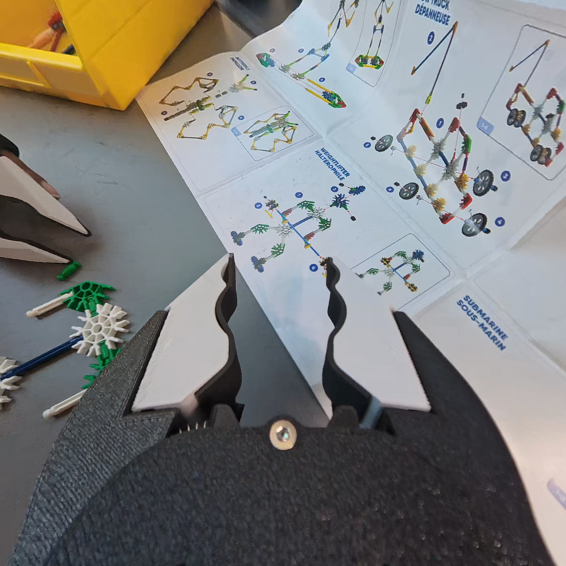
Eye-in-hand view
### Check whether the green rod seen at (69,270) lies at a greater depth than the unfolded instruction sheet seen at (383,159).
No.

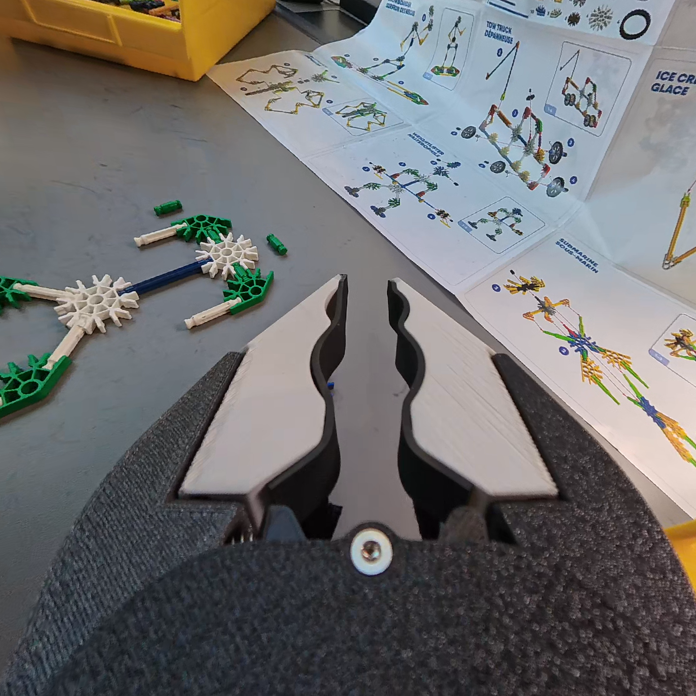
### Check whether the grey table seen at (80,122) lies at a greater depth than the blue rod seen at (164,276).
Yes.

